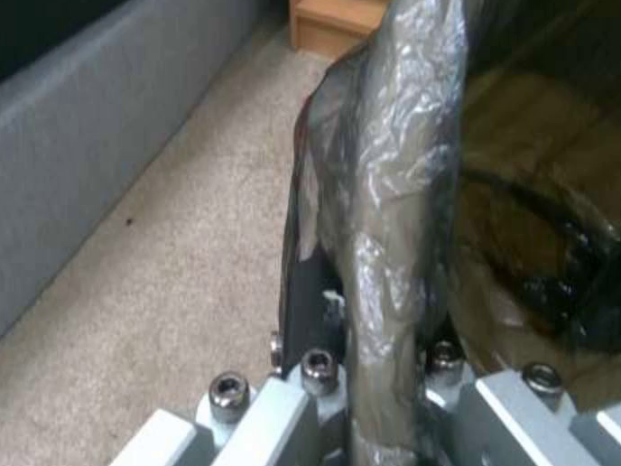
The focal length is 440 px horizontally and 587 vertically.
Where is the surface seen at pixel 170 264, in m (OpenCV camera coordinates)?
(-0.185, 0.031, 0.576)

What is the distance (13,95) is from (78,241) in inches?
6.74

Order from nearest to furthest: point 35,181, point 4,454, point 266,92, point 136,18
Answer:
1. point 4,454
2. point 35,181
3. point 136,18
4. point 266,92

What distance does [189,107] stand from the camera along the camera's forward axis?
0.741 meters

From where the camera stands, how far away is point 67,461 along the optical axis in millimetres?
424

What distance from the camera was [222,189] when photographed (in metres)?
0.658

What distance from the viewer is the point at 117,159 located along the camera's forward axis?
1.979 feet

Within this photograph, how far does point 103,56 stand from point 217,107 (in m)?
0.254

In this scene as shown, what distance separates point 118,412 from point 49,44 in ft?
1.018

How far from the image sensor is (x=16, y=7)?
0.434m

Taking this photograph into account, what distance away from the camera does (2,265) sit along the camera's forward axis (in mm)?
475

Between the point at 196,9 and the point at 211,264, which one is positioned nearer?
the point at 211,264

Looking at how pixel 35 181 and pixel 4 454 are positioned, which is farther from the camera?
pixel 35 181

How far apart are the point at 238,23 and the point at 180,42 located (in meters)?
0.197

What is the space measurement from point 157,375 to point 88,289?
0.144m

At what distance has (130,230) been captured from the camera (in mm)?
607

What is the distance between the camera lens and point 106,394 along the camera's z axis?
1.534 ft

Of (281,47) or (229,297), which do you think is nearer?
(229,297)

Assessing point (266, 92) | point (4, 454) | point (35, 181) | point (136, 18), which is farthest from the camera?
point (266, 92)

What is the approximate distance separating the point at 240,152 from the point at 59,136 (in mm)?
271

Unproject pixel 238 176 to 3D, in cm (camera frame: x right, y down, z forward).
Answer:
(-10.9, -6.4, 67.4)

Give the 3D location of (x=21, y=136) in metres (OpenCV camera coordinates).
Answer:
(-0.307, -0.077, 0.457)

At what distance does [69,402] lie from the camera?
1.516ft
